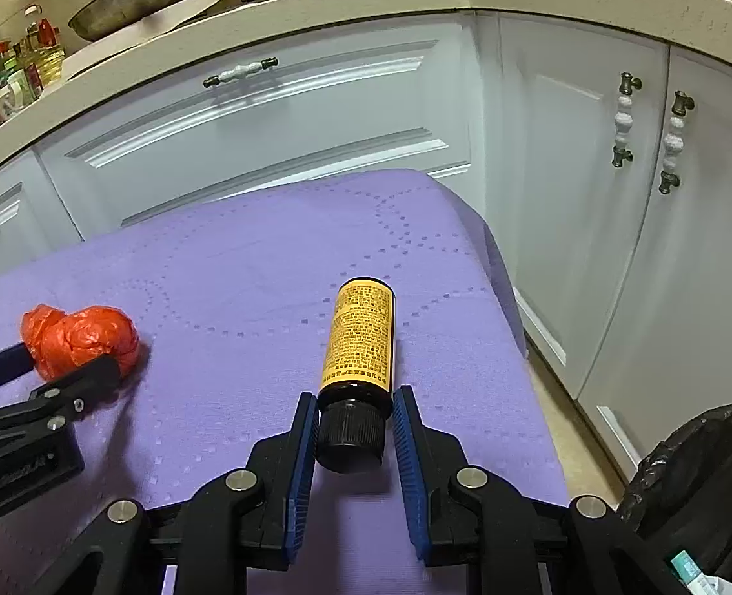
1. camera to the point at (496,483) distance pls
About 0.073 meters.
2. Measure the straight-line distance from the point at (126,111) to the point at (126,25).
About 0.275 meters.
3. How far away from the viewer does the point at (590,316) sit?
About 0.581 meters.
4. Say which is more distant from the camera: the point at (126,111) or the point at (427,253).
The point at (126,111).
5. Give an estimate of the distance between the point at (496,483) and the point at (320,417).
About 0.057 meters.
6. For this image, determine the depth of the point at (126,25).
About 0.552 meters.
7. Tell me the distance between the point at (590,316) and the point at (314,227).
About 0.524 meters.
